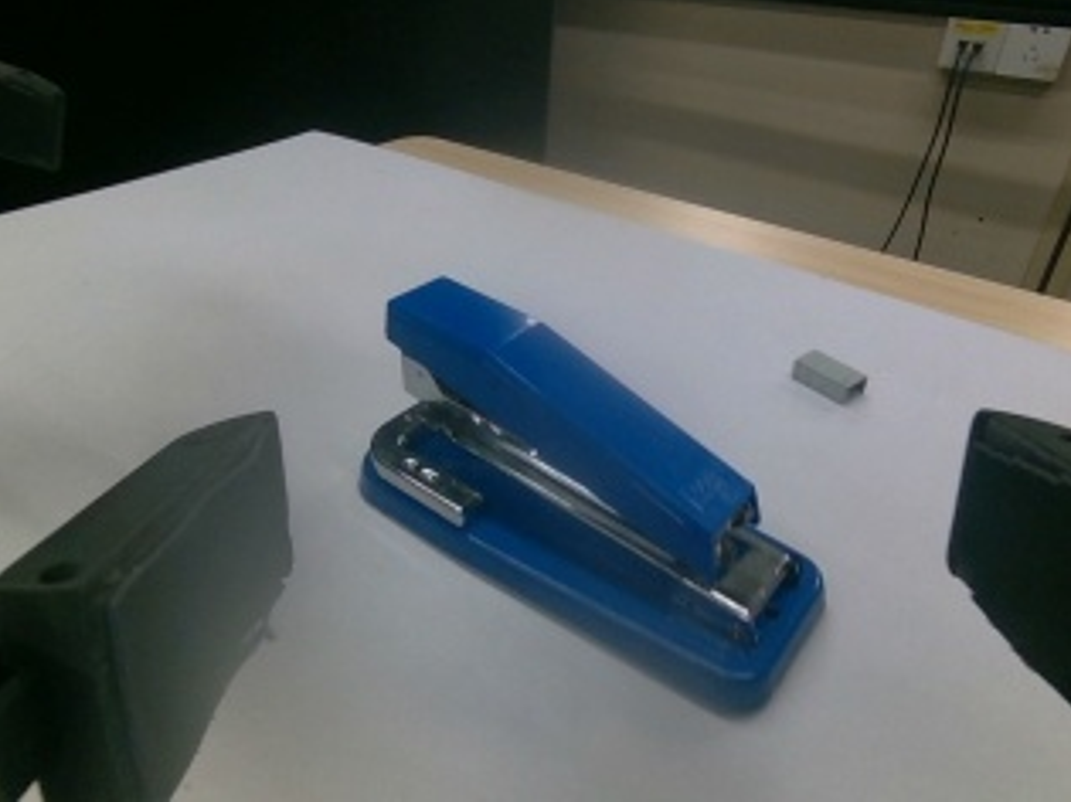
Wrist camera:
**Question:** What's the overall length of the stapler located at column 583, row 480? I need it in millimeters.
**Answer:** 128 mm

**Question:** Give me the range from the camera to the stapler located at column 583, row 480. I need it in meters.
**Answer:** 0.183 m

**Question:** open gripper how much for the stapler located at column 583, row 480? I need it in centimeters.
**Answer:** 5.8 cm

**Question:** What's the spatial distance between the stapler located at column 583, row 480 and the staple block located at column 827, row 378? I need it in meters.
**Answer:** 0.128 m

